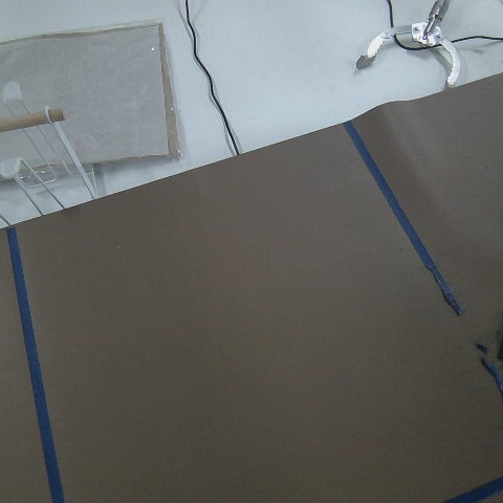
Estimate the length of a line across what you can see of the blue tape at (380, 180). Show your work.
Real size ≈ 25.2 cm
Edges: (346, 123), (459, 314)
Apparent size = √((459 - 346)² + (314 - 123)²) = 222 px
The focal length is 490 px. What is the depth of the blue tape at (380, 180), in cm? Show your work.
Depth = focal length × real size / apparent size = 490 × 25.2 / 222 = 55.6 cm
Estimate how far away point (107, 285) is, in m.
0.503
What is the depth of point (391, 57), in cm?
76.3
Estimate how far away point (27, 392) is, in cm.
45.9
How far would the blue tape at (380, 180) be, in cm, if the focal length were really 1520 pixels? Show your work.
Depth = focal length × real size / apparent size = 1520 × 25.2 / 222 = 172.5 cm
